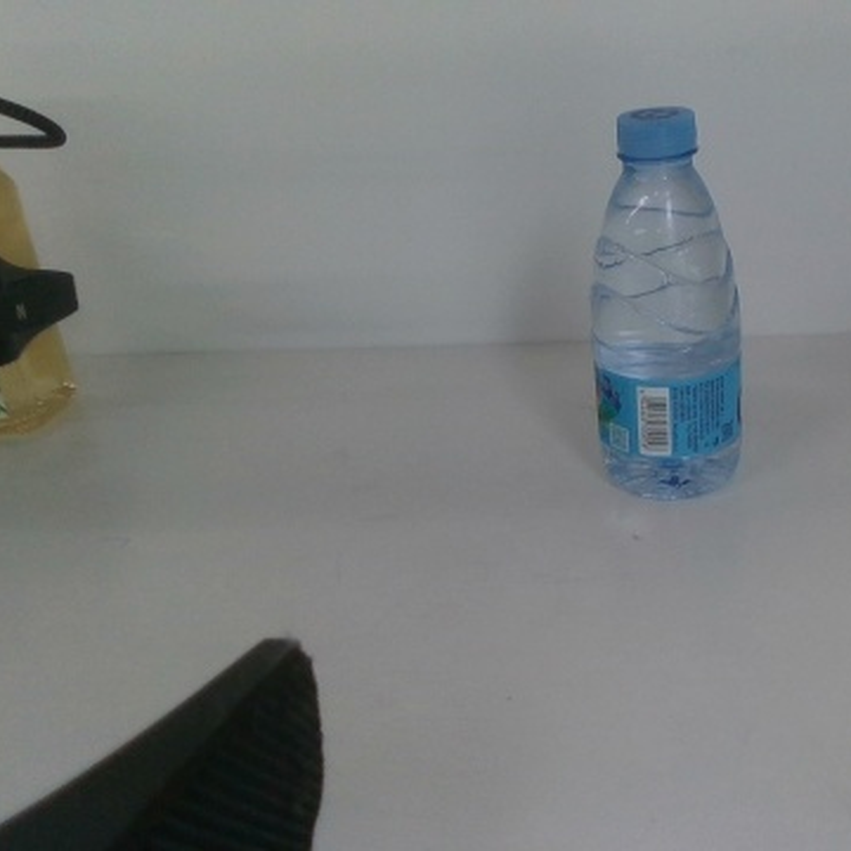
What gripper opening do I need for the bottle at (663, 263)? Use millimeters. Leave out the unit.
64
